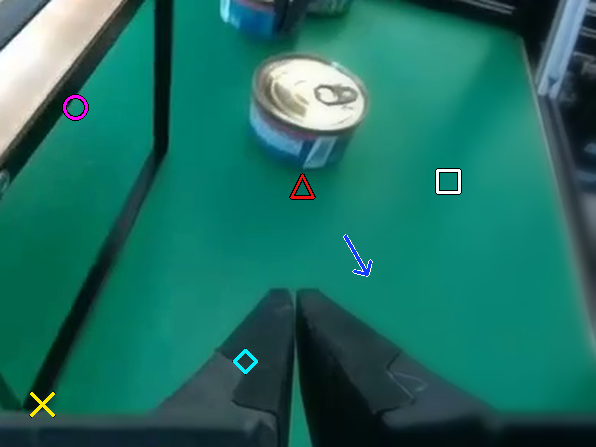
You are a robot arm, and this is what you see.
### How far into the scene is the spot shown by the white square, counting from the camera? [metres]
about 0.40 meters

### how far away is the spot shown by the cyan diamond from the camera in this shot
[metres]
about 0.07 meters

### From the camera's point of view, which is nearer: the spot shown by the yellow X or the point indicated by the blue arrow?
the spot shown by the yellow X

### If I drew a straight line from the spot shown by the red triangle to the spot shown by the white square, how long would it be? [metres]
about 0.12 meters

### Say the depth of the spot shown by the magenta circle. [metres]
about 0.35 meters

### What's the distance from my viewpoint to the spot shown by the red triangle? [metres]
about 0.36 meters

